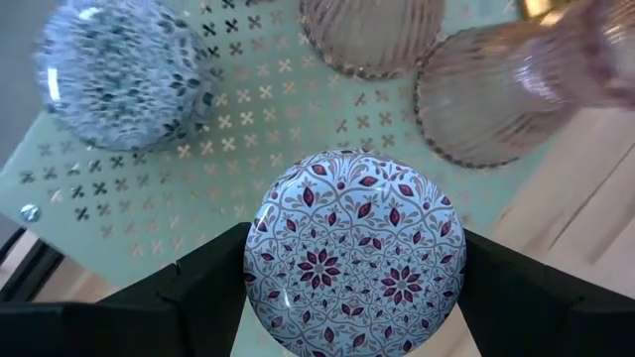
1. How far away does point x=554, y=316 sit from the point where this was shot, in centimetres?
6.1 cm
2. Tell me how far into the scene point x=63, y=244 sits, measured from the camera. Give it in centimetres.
16.5 cm
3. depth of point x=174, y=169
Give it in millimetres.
164 mm
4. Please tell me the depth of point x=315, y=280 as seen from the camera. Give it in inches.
3.5 in
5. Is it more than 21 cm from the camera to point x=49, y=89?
no
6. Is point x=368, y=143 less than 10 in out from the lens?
yes
